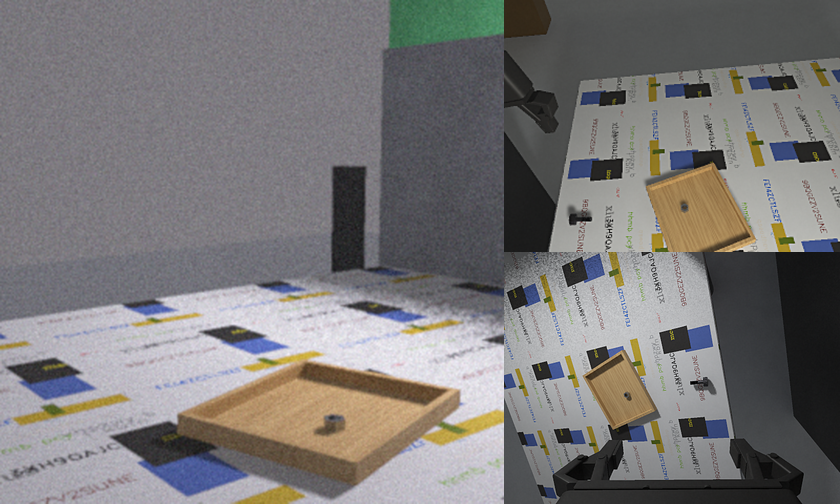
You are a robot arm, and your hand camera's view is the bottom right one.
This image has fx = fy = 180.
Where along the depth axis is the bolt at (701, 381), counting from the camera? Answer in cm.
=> 36.2 centimetres
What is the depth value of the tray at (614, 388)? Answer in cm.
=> 43.8 centimetres
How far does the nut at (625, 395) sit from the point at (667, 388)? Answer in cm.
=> 10.4 centimetres
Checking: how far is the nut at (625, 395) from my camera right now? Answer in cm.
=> 42.9 centimetres
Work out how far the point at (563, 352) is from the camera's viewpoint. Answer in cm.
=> 46.3 centimetres
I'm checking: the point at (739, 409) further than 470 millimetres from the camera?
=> yes
